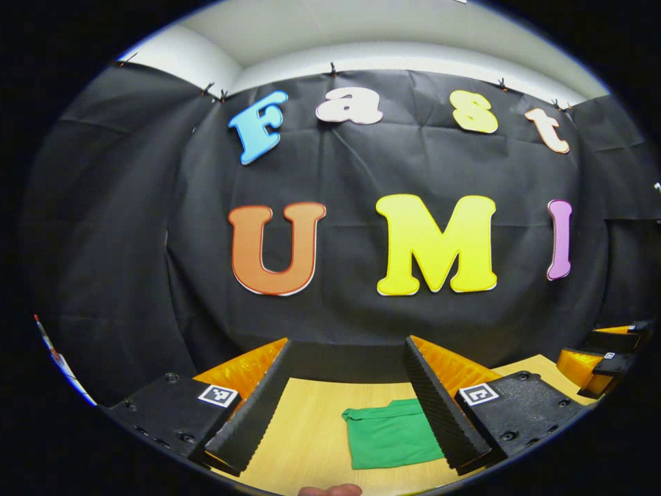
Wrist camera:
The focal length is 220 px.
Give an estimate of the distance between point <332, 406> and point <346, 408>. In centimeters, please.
3.8 centimeters
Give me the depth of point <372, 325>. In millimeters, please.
513 millimeters
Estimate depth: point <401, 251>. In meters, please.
0.513 meters
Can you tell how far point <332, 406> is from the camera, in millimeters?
434 millimeters
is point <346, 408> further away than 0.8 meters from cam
Nope
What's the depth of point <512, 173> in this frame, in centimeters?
45.3 centimeters
